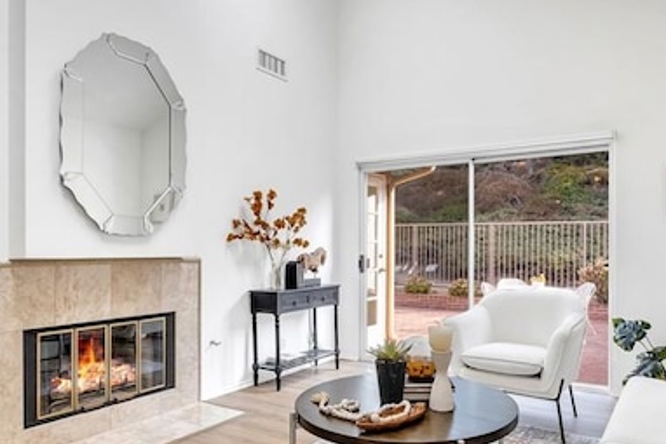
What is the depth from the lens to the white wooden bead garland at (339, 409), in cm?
223.4
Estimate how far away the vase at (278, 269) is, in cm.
455.5
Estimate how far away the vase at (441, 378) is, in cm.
226.8
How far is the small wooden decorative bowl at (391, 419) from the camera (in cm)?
209.8
